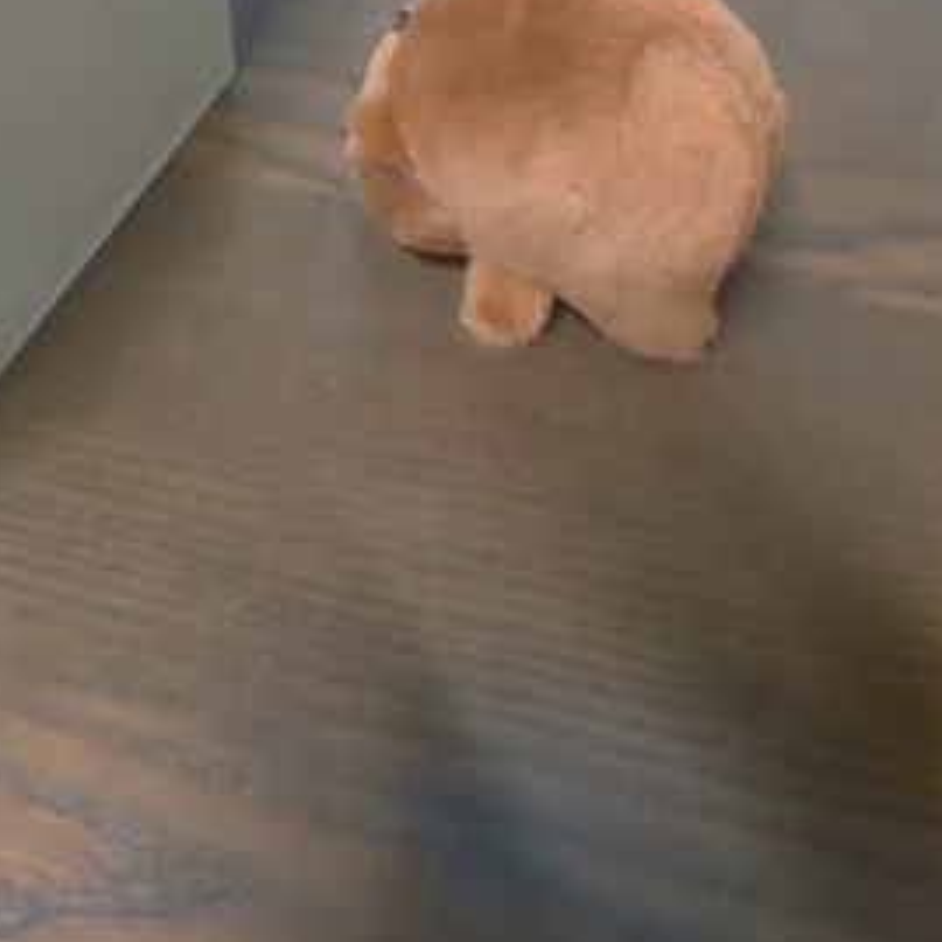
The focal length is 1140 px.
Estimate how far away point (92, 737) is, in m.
0.220
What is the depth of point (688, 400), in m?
0.283
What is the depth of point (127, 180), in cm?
30.8
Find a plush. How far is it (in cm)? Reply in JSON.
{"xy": [572, 103], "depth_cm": 24.4}
